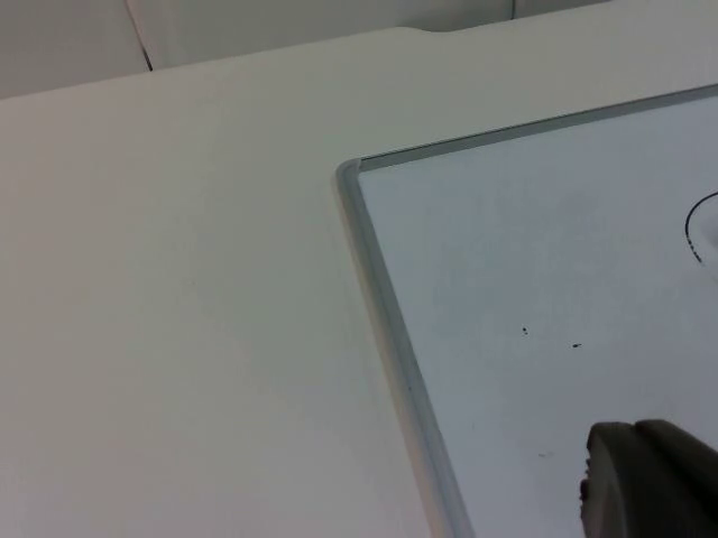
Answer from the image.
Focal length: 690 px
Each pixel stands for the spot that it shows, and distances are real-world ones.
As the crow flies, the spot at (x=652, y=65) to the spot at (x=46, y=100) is 58.9 centimetres.
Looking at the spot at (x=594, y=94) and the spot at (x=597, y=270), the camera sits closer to the spot at (x=597, y=270).
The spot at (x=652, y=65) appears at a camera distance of 65.0 centimetres.
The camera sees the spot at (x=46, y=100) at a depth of 69.4 centimetres.
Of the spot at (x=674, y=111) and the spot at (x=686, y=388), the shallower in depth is the spot at (x=686, y=388).
